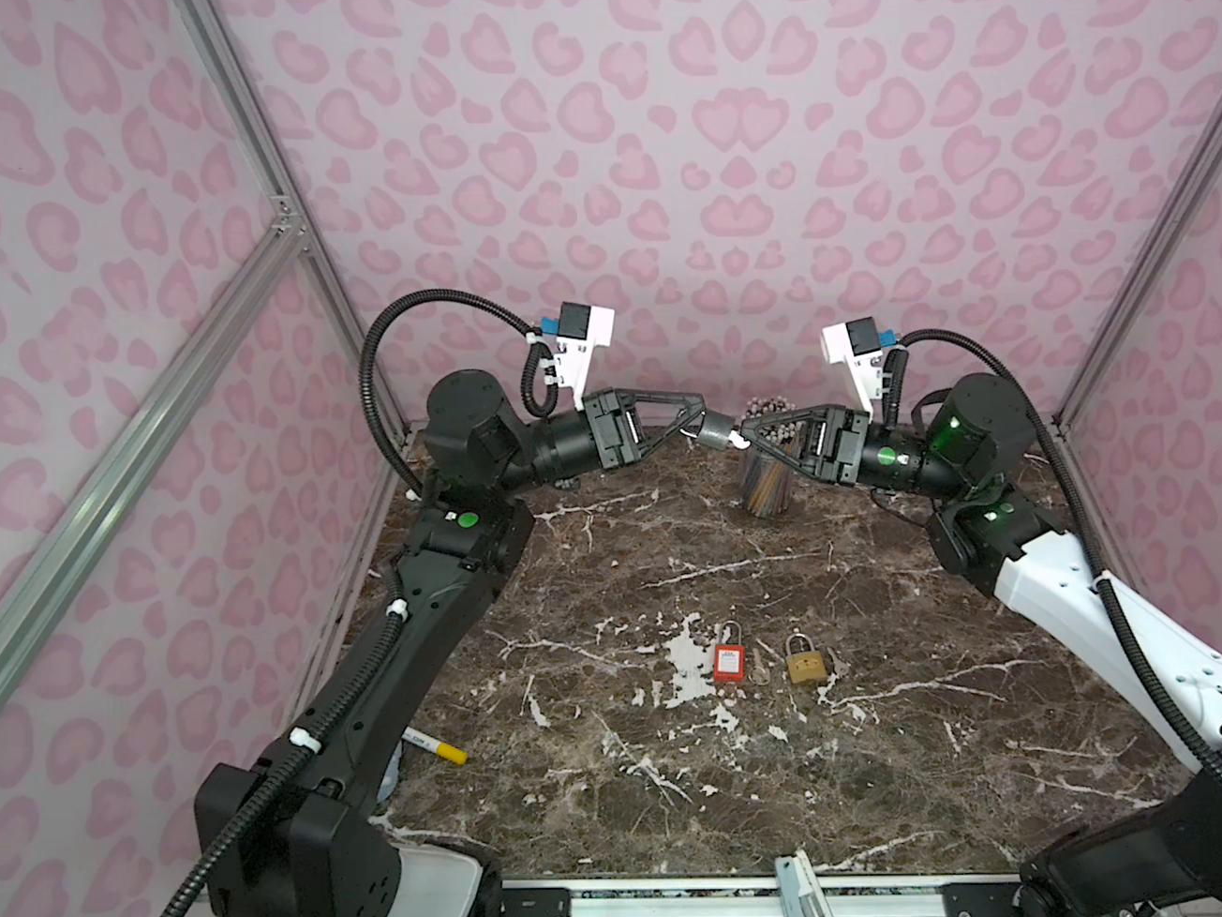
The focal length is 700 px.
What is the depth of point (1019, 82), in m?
0.858
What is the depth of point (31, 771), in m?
0.596
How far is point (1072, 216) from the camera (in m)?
0.981
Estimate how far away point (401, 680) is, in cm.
46.8
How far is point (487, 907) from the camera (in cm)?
65.7
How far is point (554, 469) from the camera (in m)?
0.590
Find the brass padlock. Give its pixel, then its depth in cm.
(806, 665), 92.9 cm
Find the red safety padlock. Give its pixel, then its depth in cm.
(731, 663), 92.6 cm
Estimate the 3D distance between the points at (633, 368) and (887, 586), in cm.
53.9
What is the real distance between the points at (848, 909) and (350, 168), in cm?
108.7
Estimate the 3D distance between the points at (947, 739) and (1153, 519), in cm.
49.4
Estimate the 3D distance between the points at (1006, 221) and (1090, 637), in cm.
69.3
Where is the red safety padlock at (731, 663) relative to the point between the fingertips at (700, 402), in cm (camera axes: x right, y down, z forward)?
4.2, 31.0, 30.1
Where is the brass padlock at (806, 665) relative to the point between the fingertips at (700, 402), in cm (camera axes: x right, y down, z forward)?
14.2, 31.3, 30.4
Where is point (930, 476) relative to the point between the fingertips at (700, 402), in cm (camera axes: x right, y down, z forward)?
19.6, 6.6, -2.4
